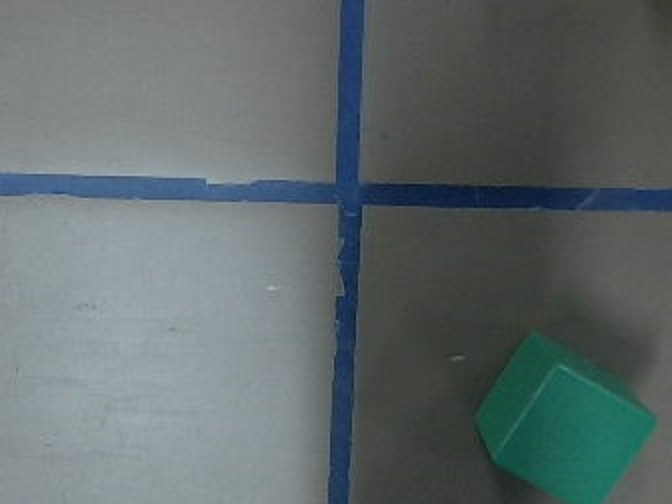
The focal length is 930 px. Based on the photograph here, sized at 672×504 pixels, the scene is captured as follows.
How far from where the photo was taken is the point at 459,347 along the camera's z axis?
0.42 metres

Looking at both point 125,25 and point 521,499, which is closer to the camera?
point 125,25

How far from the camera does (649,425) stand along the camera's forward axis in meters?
0.38

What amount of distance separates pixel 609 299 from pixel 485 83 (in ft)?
0.36

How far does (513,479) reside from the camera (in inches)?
17.19

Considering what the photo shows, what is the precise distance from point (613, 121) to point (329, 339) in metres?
0.15

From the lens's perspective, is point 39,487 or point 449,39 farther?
point 39,487

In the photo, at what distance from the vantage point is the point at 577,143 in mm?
406

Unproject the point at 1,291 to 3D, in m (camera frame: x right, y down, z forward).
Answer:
(-0.152, 0.018, 0.413)

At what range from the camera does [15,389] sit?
42.2cm

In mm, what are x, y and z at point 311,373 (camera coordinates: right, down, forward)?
(-12, 56, 424)

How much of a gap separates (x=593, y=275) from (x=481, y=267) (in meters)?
0.05

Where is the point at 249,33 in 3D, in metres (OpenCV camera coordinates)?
(-0.037, -0.093, 0.393)

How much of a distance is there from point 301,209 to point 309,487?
13.2cm

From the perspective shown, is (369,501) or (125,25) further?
(369,501)

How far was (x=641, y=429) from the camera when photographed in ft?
1.24

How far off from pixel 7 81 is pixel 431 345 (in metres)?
0.22

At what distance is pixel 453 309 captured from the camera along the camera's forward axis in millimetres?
419

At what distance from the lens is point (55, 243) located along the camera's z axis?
16.09 inches

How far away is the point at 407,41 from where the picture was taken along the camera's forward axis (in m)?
0.40

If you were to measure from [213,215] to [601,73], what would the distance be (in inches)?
6.91
